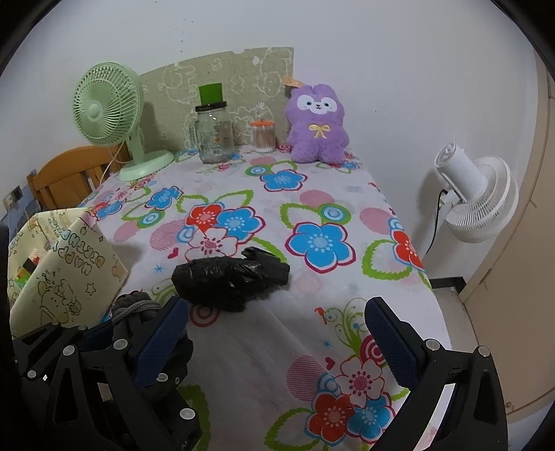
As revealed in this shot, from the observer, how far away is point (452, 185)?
1.383 ft

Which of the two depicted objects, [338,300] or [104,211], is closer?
[338,300]

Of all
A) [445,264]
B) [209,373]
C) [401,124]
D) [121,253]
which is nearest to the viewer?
[209,373]

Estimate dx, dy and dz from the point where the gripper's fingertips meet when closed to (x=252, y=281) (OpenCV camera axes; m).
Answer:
(-0.019, -0.002, 0.034)

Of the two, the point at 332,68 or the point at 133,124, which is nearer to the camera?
the point at 133,124

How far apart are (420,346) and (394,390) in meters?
0.102

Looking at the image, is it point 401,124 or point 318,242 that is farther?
point 401,124

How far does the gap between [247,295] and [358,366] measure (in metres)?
0.109

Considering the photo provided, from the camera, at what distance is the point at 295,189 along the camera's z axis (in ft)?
1.149

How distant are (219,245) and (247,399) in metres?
0.174

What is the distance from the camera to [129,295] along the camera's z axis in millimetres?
125

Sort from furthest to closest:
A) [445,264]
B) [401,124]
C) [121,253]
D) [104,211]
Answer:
[445,264]
[401,124]
[104,211]
[121,253]

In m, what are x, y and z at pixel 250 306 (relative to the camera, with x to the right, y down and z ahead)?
(-0.023, 0.062, 0.186)

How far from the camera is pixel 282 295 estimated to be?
19.5cm

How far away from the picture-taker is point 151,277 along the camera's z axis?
0.212 m

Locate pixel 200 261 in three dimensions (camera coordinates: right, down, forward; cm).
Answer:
(-6.5, 2.1, 17.8)

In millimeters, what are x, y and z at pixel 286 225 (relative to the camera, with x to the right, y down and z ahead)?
(14, -16, 276)

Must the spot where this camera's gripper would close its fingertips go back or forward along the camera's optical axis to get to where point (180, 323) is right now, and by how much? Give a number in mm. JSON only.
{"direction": "back", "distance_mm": 31}

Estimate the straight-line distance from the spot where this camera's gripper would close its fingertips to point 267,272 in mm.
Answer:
39

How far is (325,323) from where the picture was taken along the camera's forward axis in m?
0.171

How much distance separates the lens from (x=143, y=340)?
6.8 cm

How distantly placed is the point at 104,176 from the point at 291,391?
0.893m

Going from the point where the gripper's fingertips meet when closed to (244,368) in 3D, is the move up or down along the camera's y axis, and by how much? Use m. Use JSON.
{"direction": "down", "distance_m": 0.065}

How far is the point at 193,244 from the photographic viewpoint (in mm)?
252

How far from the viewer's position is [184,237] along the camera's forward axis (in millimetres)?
263

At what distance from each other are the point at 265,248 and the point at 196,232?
0.324 ft
